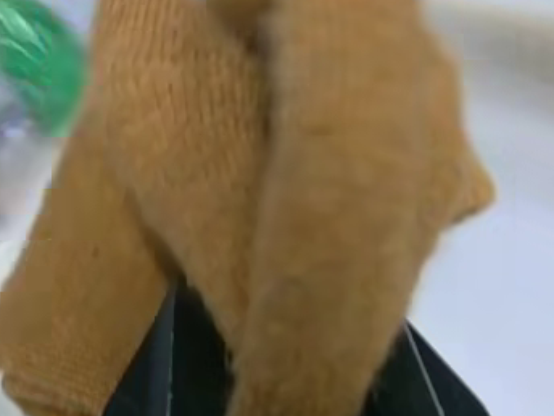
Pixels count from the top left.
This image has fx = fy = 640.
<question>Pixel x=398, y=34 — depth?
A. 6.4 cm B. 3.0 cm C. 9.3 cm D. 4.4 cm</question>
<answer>A</answer>
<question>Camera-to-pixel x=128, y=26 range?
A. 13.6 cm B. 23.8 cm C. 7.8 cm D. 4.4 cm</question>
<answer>C</answer>
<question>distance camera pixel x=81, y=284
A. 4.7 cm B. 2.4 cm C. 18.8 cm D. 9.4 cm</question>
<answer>D</answer>
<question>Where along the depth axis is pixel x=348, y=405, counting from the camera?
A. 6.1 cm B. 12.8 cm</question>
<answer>A</answer>
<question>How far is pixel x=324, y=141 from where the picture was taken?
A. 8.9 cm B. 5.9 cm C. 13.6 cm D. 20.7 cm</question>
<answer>B</answer>
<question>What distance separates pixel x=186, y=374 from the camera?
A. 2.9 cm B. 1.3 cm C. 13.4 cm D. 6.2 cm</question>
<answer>D</answer>
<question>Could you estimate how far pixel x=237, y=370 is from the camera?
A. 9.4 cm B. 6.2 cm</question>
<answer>B</answer>
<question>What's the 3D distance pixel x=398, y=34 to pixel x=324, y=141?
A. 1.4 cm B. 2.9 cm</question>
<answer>A</answer>
